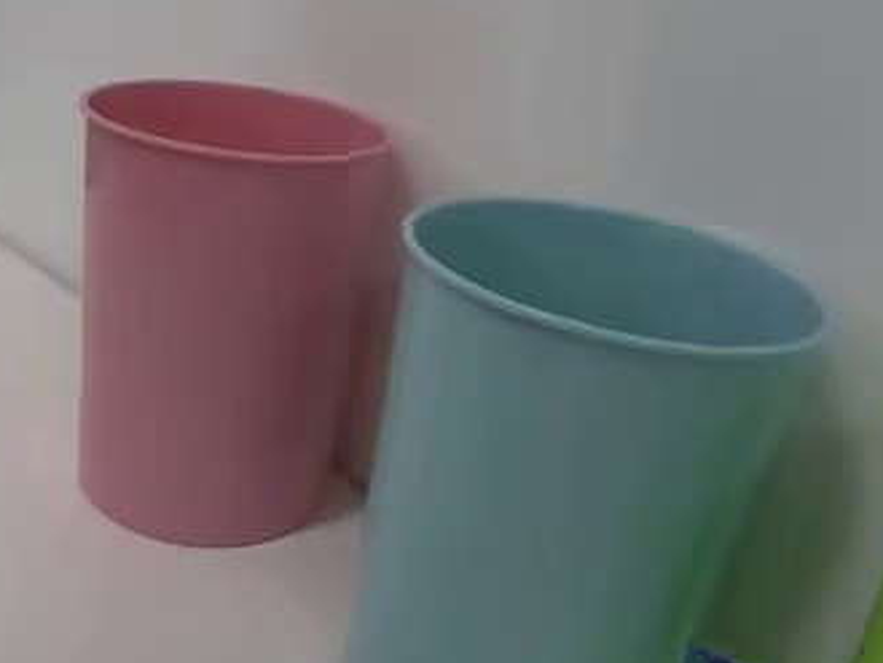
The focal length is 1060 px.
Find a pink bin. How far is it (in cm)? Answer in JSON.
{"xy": [224, 315], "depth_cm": 52.1}
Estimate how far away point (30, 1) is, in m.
0.834
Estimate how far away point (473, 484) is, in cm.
38.5
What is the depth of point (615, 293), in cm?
48.1
